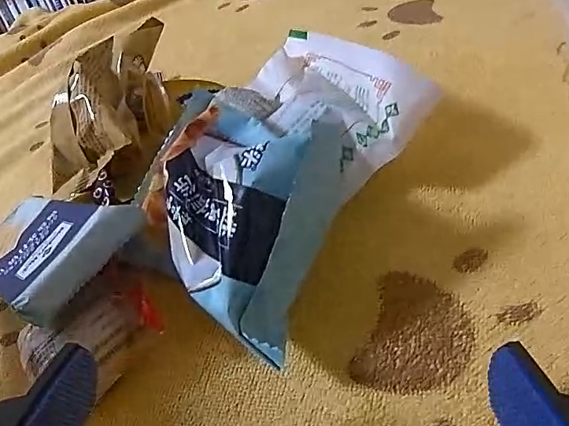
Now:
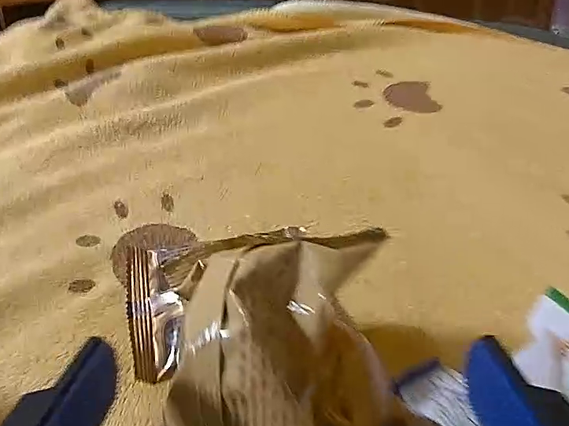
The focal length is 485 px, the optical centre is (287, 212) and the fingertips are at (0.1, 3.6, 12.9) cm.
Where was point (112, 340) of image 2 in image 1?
[52, 160]
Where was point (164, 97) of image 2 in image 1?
[91, 42]
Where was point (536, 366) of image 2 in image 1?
[273, 75]
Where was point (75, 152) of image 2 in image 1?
[35, 87]
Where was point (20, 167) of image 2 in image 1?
[0, 107]
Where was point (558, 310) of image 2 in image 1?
[296, 41]
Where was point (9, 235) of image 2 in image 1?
out of view
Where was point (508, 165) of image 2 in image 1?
[323, 5]
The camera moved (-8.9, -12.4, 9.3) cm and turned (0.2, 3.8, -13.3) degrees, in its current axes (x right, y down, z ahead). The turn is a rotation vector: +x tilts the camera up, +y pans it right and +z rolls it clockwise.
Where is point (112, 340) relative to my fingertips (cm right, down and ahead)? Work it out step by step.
Same point in image 1: (52, 160)
Lens distortion: too large to triangulate
Depth ~ 18.9 cm
Right of the camera ~ -7.3 cm
Down from the camera ~ 5.4 cm
From the fingertips = (right, down, depth) - fingertips = (-7.3, 5.4, 18.9) - (0.1, 3.6, 12.9) = (-7.4, 1.8, 6.0) cm
Is that point where the fingertips would close? no
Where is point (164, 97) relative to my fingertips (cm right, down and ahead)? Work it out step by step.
Same point in image 1: (91, 42)
Lens distortion: too large to triangulate
Depth ~ 30.9 cm
Right of the camera ~ -8.2 cm
Down from the camera ~ -7.7 cm
From the fingertips = (right, down, depth) - fingertips = (-8.2, -7.7, 30.9) - (0.1, 3.6, 12.9) = (-8.3, -11.3, 18.0) cm
Is that point where the fingertips would close? no
